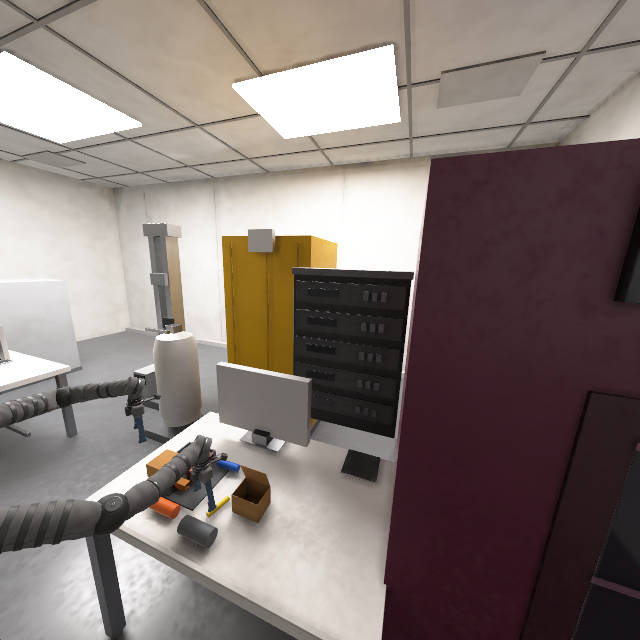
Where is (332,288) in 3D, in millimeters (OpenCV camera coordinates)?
(75, -189, 1525)

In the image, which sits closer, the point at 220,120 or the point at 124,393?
the point at 124,393

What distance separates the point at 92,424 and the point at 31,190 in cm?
485.6

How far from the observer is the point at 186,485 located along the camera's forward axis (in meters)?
1.193

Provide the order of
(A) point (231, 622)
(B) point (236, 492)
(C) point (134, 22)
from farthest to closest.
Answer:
(C) point (134, 22) > (A) point (231, 622) > (B) point (236, 492)

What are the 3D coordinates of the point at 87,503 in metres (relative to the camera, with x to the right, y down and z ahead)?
(-0.638, 0.503, 0.699)

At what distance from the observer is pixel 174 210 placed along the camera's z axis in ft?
17.693

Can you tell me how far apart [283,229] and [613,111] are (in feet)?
13.274

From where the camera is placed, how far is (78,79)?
7.604 feet

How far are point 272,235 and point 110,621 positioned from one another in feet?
8.173

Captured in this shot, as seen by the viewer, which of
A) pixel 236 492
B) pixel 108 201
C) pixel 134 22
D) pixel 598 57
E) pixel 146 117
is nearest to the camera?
pixel 236 492

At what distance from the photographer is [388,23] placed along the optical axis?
169.0 centimetres

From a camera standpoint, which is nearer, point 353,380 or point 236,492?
point 236,492

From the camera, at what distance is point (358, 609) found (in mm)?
792

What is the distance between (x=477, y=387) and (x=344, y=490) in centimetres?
89.9

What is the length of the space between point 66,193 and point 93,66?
4.381 meters

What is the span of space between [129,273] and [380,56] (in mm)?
6741

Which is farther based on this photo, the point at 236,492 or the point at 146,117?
the point at 146,117

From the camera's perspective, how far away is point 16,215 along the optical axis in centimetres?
452.5

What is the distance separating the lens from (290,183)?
14.516ft

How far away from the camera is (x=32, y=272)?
188.49 inches

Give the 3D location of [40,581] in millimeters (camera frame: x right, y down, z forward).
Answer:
(-1584, 1482, 1443)

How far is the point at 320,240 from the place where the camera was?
7.963 feet
